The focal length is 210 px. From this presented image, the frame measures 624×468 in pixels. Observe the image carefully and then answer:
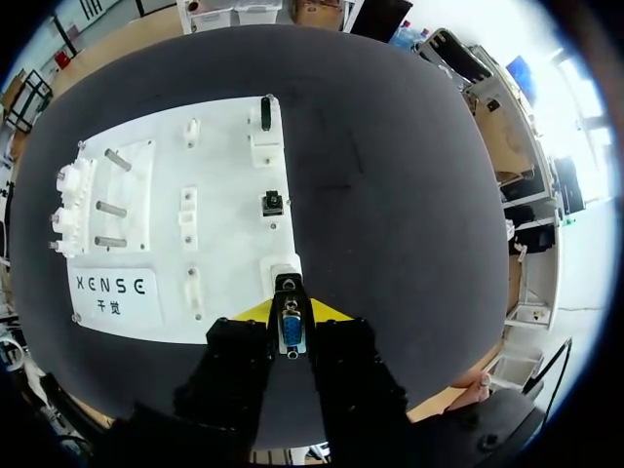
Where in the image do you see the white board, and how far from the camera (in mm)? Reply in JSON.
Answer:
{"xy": [229, 195], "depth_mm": 179}

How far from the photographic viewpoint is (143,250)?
15.2 cm

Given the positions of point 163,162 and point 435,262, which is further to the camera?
point 435,262

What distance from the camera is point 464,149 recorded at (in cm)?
26.8

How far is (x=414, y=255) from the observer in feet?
0.710

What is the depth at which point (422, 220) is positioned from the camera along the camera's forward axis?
0.225 meters

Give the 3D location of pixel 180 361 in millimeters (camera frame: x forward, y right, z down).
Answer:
(152, -122, 137)

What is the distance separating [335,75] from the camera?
23.3cm

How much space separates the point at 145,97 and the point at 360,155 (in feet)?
0.987

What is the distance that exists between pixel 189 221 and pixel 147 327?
0.389ft

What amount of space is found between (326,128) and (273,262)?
0.159 m

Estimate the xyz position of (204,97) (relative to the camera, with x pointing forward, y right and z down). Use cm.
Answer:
(19.5, -11.7, -16.0)

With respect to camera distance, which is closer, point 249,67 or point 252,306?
point 252,306

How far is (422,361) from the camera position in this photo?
204mm

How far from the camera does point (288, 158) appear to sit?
202mm

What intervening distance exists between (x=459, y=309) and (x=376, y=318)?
0.533 feet

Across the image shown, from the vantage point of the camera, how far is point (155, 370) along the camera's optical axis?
14.3 cm

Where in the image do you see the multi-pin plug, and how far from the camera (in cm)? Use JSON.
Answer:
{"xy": [291, 331], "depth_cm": 9.8}

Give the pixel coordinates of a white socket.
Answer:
[281, 268]

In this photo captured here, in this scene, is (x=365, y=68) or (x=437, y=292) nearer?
(x=437, y=292)
